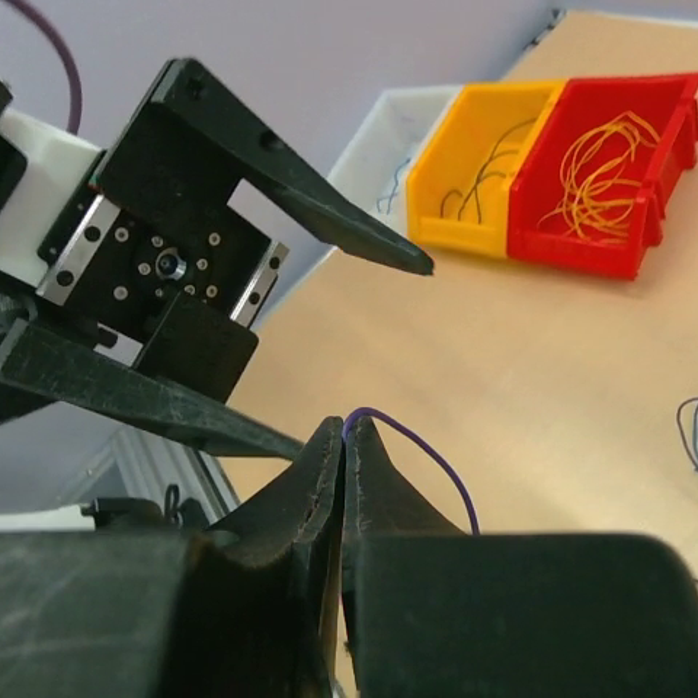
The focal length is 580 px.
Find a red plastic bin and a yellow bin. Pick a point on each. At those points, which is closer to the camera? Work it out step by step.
Red plastic bin: pixel (662, 101), depth: about 50.5 cm
Yellow bin: pixel (458, 185), depth: about 65.1 cm
Comparison: 50.5 < 65.1
Answer: red plastic bin
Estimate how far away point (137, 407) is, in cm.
21.6
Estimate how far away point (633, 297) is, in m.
0.497
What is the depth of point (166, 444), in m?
0.701
